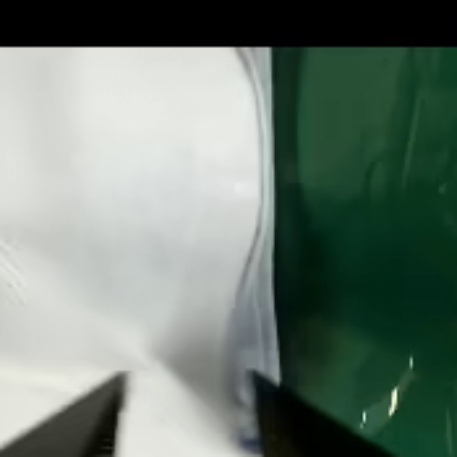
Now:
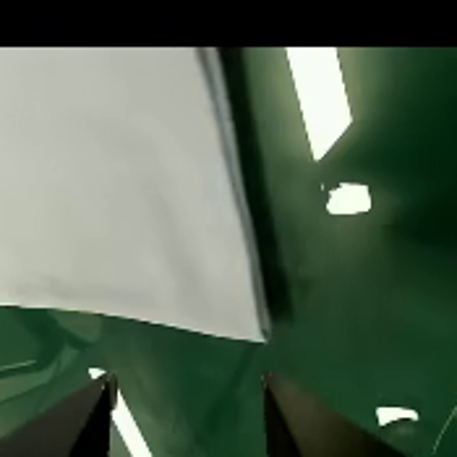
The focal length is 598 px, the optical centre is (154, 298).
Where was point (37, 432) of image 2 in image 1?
on the gripper
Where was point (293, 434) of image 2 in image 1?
on the gripper
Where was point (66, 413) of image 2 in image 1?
on the gripper
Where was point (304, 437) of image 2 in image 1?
on the gripper
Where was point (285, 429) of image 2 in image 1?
on the gripper
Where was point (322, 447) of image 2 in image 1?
on the gripper
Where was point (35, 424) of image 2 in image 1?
on the gripper
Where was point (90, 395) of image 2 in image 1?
on the gripper
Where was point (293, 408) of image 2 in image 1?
on the gripper
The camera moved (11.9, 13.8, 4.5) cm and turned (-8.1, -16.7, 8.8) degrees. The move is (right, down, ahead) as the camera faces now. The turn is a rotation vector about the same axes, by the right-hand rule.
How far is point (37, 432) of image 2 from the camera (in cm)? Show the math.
Same point in image 1: it moves with the camera, so can't triangulate
Depth ≈ 12.7 cm
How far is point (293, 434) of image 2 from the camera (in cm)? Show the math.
Same point in image 1: it moves with the camera, so can't triangulate
Depth ≈ 13.0 cm
